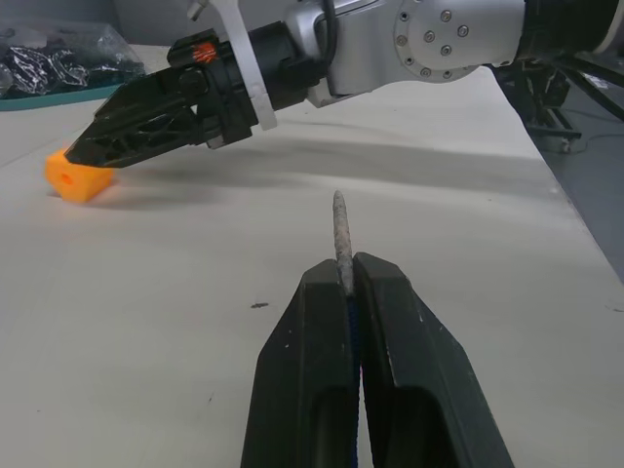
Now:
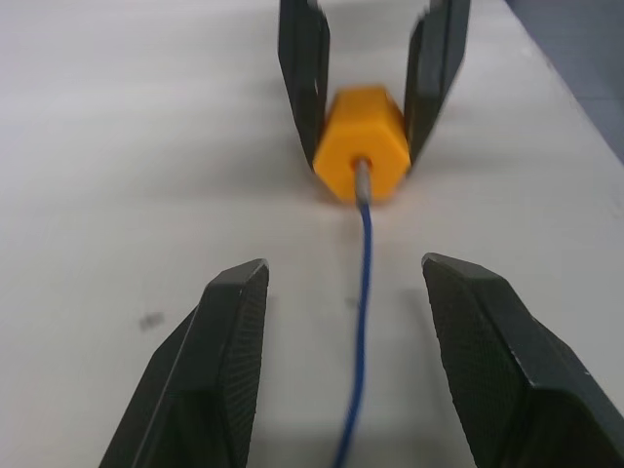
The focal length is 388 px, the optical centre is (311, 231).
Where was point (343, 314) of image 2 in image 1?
hidden
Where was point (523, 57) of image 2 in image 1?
[548, 194]
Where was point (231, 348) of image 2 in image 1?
on the gripper
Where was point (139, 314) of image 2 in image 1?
[246, 301]
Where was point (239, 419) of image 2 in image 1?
on the gripper
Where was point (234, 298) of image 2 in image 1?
on the gripper
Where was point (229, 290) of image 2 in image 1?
on the gripper
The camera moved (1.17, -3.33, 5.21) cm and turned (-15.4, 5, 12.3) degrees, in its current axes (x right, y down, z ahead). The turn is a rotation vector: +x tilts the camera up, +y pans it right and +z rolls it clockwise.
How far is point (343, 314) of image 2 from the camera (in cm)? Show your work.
In image 1: hidden, so can't triangulate
Depth ≈ 11.0 cm
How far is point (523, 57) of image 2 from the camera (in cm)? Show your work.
In image 1: (548, 194)
Lens distortion: small
Without the rotation = (548, 194) rotated by (15.4, -5, -12.3) degrees = (496, 39)
Shift in x = 496 − 523 = -27 px
Pixels from centre = 496 − 311 = 185 px
Depth = (focal length × move right − pixels from centre × move ahead) ÷ shift = (388 × 1.17 − 185 × 5.21) ÷ (-27) = (453.96 − 963.85) ÷ (-27) = -509.89 ÷ (-27) = 18.9 cm
